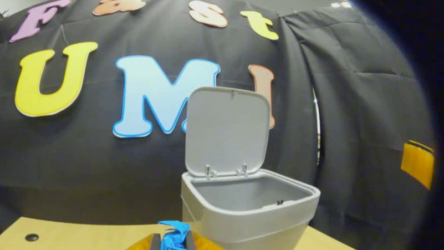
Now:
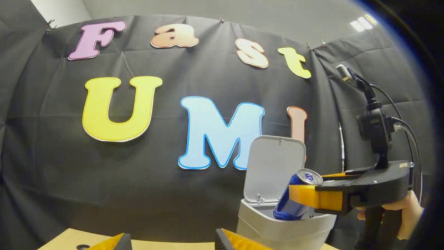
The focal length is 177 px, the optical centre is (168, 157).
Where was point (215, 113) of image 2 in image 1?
[158, 71]
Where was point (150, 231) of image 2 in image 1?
[98, 214]
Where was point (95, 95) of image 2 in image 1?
[28, 70]
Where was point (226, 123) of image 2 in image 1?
[171, 82]
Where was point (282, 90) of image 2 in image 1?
[244, 49]
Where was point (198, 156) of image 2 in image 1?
[136, 121]
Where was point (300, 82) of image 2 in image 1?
[265, 43]
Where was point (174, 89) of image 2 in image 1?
[112, 52]
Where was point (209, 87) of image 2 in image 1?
[152, 46]
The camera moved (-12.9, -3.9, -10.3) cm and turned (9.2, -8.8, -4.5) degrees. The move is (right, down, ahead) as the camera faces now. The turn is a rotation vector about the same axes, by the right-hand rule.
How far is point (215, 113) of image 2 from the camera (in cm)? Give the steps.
Same point in image 1: (158, 71)
Lens distortion: too large to triangulate
Estimated depth ≈ 74.5 cm
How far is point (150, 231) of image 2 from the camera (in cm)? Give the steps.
Same point in image 1: (98, 214)
Lens distortion: too large to triangulate
Estimated depth ≈ 72.5 cm
